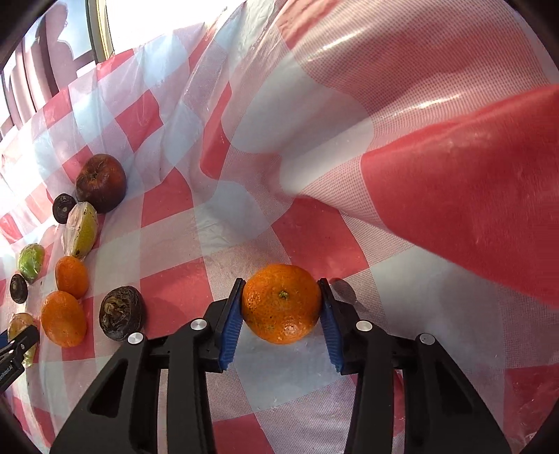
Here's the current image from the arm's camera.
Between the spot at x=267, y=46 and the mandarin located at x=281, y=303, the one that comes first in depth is the spot at x=267, y=46.
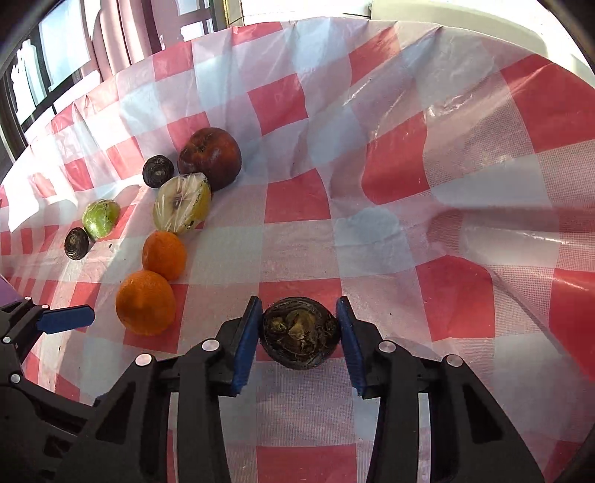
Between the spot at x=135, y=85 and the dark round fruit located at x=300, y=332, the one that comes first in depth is the dark round fruit located at x=300, y=332.
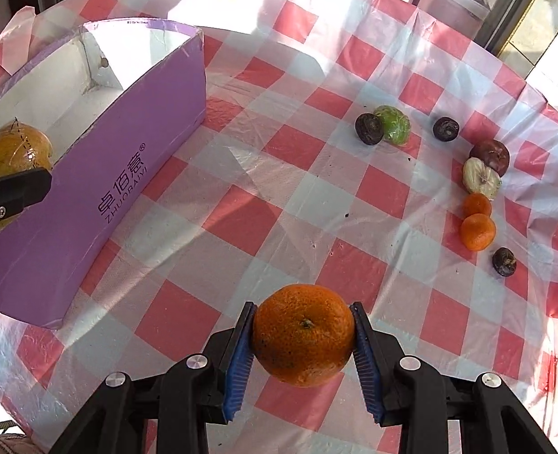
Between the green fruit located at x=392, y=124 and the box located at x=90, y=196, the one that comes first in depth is the box.
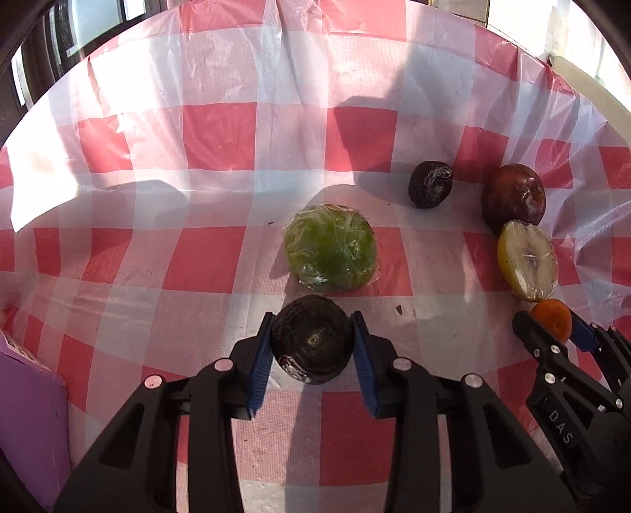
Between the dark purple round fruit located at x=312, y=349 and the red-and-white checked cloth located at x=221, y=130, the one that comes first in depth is the dark purple round fruit.
